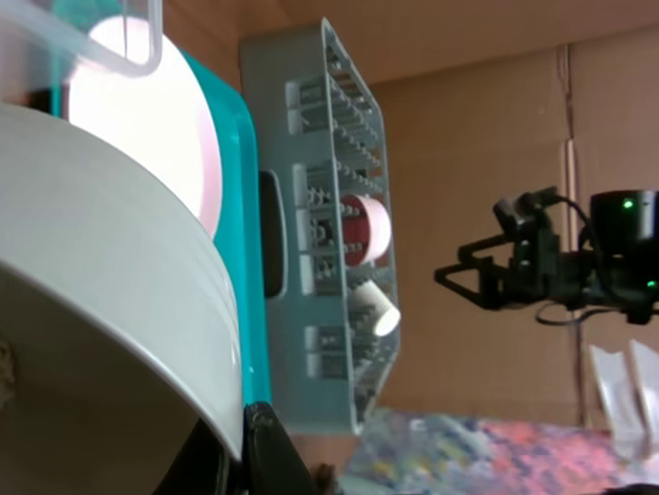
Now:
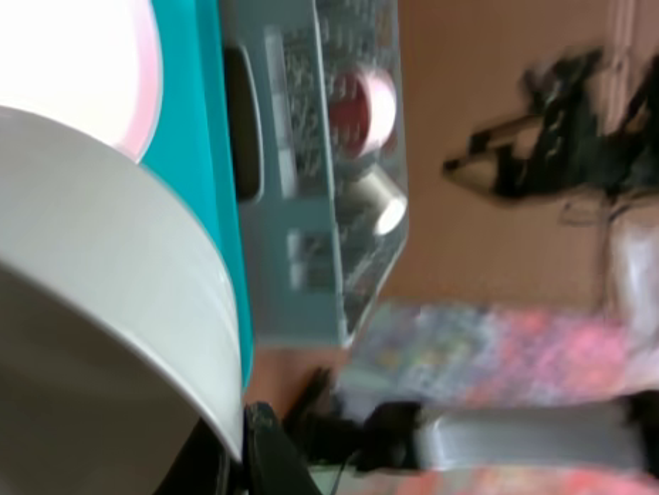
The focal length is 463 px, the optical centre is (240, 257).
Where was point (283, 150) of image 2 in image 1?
[303, 254]
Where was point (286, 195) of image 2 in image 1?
[305, 293]
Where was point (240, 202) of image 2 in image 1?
[267, 296]
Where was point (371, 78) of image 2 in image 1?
[370, 201]
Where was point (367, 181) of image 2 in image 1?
[369, 286]
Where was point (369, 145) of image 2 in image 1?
[370, 255]
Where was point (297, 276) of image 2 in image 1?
[313, 364]
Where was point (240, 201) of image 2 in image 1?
[267, 295]
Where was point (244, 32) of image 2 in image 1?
[276, 161]
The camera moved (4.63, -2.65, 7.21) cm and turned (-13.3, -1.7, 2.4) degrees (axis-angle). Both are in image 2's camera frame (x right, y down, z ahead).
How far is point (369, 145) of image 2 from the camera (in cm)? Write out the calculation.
Match in image 1: (370, 255)
Lens distortion: small
With the camera's turn undone = (370, 255) rotated by (13.3, 1.7, -2.4) degrees = (387, 139)
Parallax in x = 387 - 369 = 18 px
Pixels from centre = 387 - 240 = 147 px
Depth = (focal length × move right - pixels from centre × move ahead) / parallax = (463 × 4.63 - 147 × 7.21) / 18 = (2143.69 - 1059.87) / 18 = 1083.82 / 18 = 60.2 cm
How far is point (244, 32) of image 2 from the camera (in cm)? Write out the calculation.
Match in image 1: (276, 161)
Lens distortion: small
With the camera's turn undone = (276, 161) rotated by (13.3, 1.7, -2.4) degrees = (287, 39)
Parallax in x = 287 - 244 = 43 px
Pixels from centre = 287 - 240 = 47 px
Depth = (focal length × move right - pixels from centre × move ahead) / parallax = (463 × 4.63 - 47 × 7.21) / 43 = (2143.69 - 338.87) / 43 = 1804.82 / 43 = 42.0 cm
